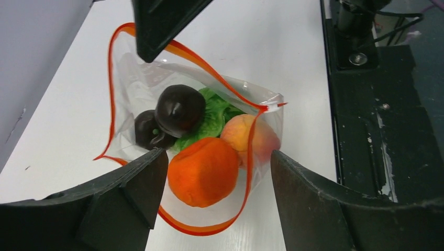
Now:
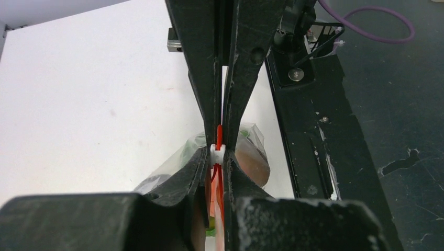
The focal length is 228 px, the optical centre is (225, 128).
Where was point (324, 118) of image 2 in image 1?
[385, 106]
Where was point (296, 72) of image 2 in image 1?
[358, 56]
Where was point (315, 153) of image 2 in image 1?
[369, 140]
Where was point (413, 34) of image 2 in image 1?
out of view
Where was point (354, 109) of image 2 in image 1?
[423, 100]
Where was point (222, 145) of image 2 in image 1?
moved
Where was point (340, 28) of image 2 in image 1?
[416, 18]
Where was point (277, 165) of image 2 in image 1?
[321, 144]
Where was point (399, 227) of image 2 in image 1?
out of view
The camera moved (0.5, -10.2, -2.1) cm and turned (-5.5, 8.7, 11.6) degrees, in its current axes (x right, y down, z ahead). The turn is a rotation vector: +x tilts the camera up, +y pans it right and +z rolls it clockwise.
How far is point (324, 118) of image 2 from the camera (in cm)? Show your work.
In image 1: (385, 106)
Lens distortion: small
Corrected for the turn = (385, 106) rotated by (5.5, -8.7, -11.6) degrees = (332, 60)
Shift in y = 60 − 118 = -58 px
Pixels from centre = 60 − 128 = -68 px
Depth = (focal length × move down − pixels from centre × move ahead) / shift = (228 × (-10.2) − (-68) × (-2.1)) / (-58) = (-2325.6 − 142.8) / (-58) = -2468.4 / (-58) = 42.6 cm
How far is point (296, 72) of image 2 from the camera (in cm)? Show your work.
In image 1: (358, 56)
Lens distortion: small
Corrected for the turn = (358, 56) rotated by (5.5, -8.7, -11.6) degrees = (301, 16)
Shift in y = 16 − 72 = -56 px
Pixels from centre = 16 − 128 = -112 px
Depth = (focal length × move down − pixels from centre × move ahead) / shift = (228 × (-10.2) − (-112) × (-2.1)) / (-56) = (-2325.6 − 235.2) / (-56) = -2560.8 / (-56) = 45.7 cm
